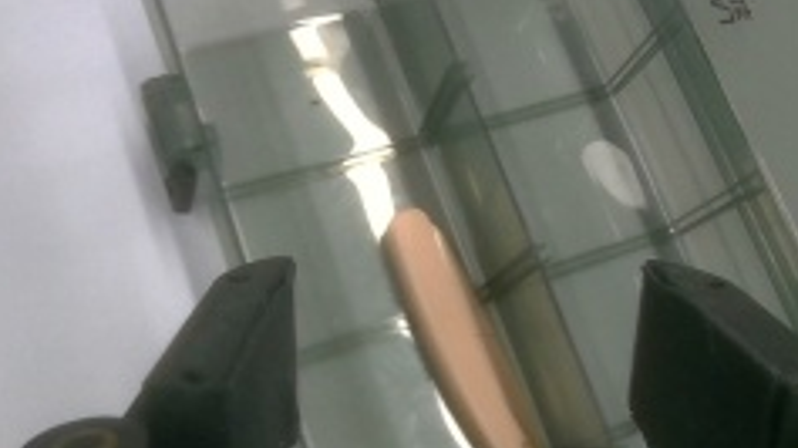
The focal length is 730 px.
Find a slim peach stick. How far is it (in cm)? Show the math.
Position in the image: (462, 355)
Edges: (427, 372), (497, 339)
Size in the image = √((497 − 427)² + (372 − 339)²) = 77 px
Actual size ≈ 2.0 cm
Depth = focal length × actual size ÷ size in the image = 730 × 2.0 ÷ 77 = 19.0 cm
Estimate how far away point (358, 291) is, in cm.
19.5
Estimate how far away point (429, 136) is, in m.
0.21
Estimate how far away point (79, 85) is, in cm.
19.8
